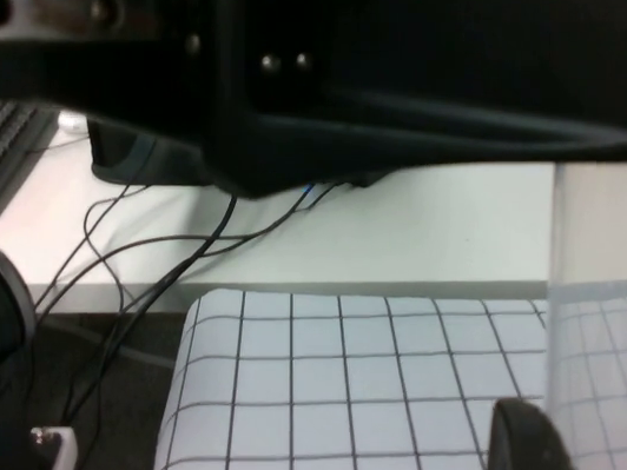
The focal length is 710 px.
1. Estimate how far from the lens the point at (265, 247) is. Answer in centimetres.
53.5
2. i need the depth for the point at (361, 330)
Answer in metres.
0.458
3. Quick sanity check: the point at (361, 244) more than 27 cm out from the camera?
yes
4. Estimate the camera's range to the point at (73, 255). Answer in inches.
21.4
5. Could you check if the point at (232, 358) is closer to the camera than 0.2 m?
no
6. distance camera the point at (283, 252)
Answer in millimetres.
528
